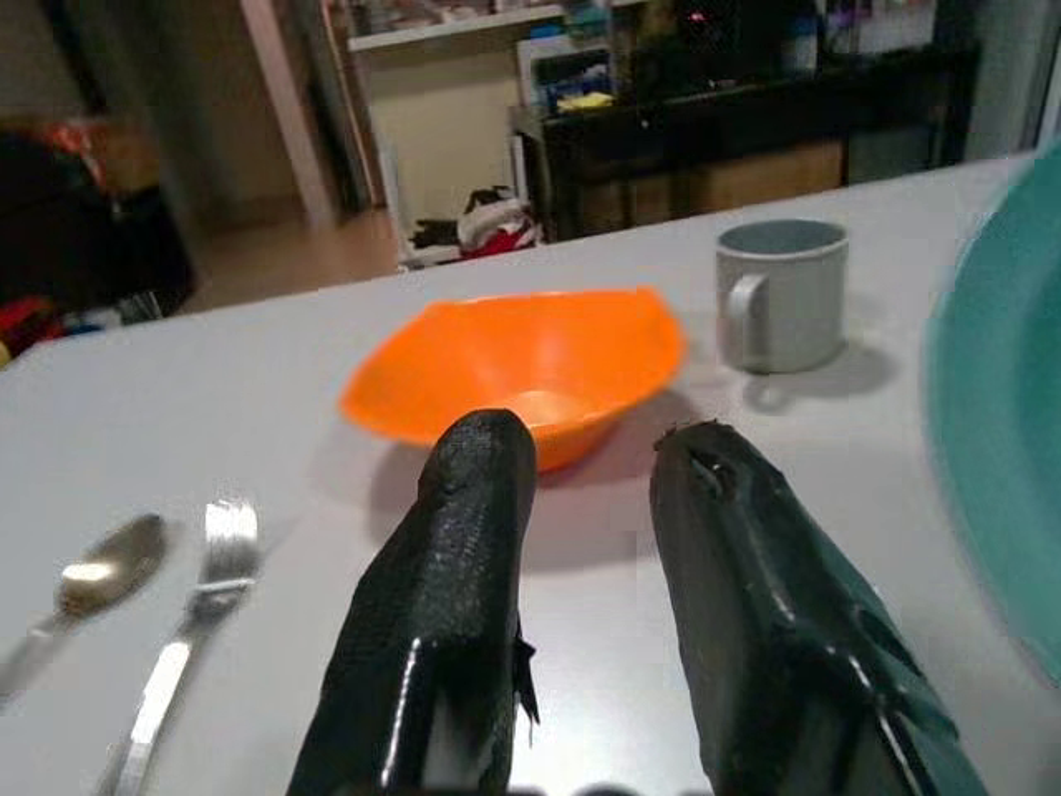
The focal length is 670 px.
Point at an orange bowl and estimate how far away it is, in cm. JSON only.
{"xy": [518, 362], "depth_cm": 42.1}
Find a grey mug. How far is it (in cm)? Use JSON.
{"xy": [780, 294], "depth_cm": 38.1}
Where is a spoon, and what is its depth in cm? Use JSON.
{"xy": [93, 579], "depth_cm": 31.4}
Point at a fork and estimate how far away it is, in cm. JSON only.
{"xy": [194, 617], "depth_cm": 29.5}
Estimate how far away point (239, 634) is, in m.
0.29
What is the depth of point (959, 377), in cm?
16.9
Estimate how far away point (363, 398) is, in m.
0.35
